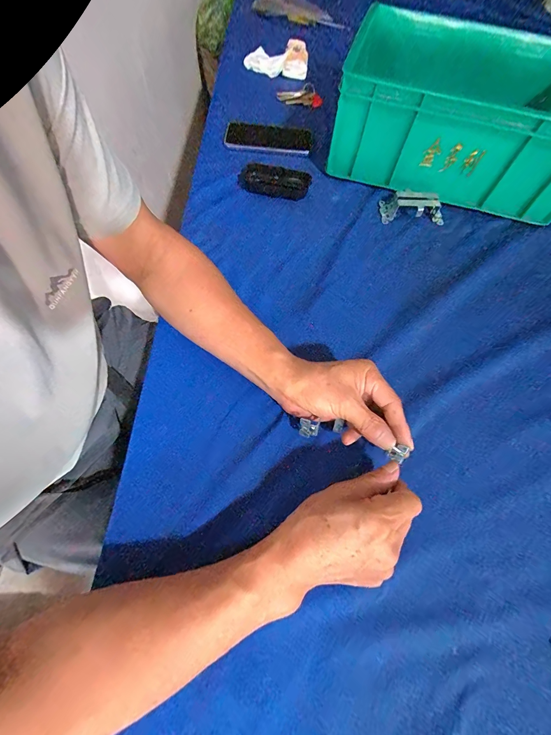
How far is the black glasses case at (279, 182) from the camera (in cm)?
56.1
